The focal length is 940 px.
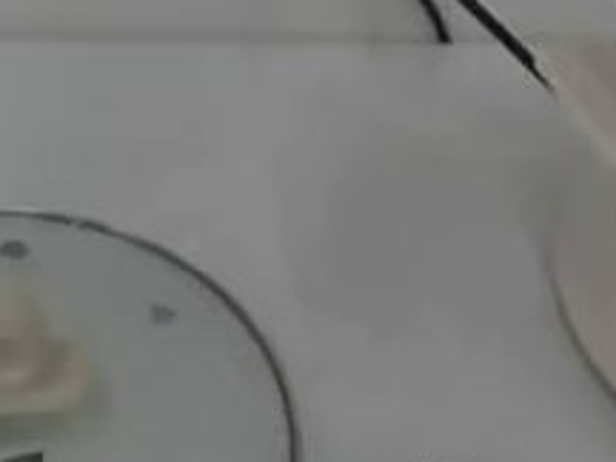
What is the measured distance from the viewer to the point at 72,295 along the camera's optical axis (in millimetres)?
425

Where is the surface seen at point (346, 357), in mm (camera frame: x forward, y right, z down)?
(429, 16, 57)

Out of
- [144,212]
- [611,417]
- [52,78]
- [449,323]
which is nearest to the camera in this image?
[611,417]

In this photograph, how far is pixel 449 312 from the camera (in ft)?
1.51

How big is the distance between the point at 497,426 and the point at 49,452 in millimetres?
188

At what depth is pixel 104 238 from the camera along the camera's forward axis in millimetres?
460

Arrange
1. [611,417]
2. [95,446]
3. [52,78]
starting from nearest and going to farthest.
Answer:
[95,446], [611,417], [52,78]

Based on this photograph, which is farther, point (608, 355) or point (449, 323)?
point (449, 323)

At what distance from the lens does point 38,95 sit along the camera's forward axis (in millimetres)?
570

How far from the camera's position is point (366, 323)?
1.470 feet

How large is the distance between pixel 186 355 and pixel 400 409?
9.5 centimetres

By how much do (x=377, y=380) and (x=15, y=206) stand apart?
208mm

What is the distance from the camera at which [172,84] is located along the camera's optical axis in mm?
598

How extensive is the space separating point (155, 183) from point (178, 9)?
0.566 feet

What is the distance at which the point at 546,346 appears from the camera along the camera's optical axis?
0.45m

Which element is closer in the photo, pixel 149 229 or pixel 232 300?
pixel 232 300

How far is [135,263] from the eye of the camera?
44.8 cm

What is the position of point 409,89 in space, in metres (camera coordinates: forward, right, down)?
(0.629, 0.064, -0.092)

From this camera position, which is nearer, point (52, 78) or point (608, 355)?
point (608, 355)

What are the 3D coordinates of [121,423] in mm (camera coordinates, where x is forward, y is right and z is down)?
(371, -76, 78)

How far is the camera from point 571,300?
17.94 inches

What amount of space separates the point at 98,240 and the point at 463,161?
227 millimetres

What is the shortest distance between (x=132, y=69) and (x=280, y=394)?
29.2cm
